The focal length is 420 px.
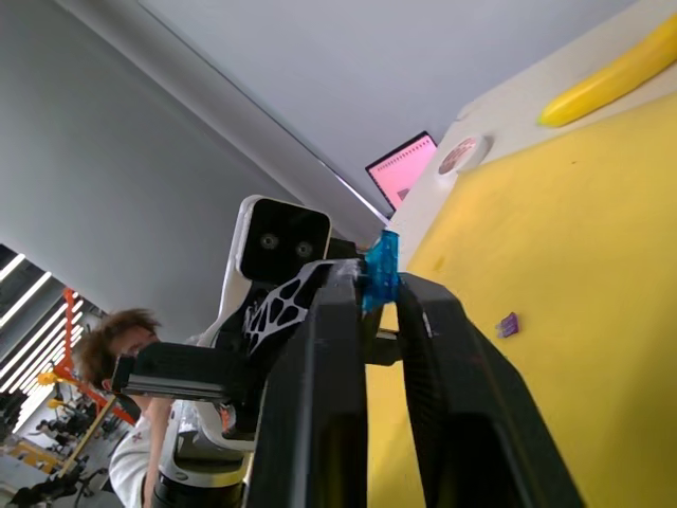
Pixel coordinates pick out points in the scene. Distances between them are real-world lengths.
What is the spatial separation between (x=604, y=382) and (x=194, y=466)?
0.807 feet

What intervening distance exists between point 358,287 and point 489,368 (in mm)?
37

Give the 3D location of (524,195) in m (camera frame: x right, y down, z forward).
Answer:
(0.193, -0.062, 0.434)

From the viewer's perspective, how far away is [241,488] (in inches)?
11.06

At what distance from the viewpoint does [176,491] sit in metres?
0.258

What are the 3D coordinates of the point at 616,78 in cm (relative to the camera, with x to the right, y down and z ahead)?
(30.4, -19.2, 45.2)

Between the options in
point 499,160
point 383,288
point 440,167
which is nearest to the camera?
point 383,288

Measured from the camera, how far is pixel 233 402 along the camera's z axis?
148 millimetres

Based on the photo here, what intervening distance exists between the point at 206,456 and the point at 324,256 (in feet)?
0.514

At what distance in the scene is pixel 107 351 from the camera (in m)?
1.066

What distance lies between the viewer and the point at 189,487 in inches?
10.18

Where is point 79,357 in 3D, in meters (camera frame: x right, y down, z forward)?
(-0.653, 0.259, 1.049)

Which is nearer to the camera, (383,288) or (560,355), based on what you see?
(383,288)

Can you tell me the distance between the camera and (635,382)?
8.42 inches

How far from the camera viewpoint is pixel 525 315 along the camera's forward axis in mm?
311

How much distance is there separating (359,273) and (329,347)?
0.037 meters

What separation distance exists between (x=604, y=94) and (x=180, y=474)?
0.547 m

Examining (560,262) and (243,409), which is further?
(560,262)

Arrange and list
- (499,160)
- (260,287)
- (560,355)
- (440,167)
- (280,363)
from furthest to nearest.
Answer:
(440,167)
(499,160)
(560,355)
(260,287)
(280,363)

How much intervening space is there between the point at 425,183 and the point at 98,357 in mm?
905

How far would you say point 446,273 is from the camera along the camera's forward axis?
1.505ft

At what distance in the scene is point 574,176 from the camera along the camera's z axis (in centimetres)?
38.4

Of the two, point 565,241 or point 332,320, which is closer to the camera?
point 332,320
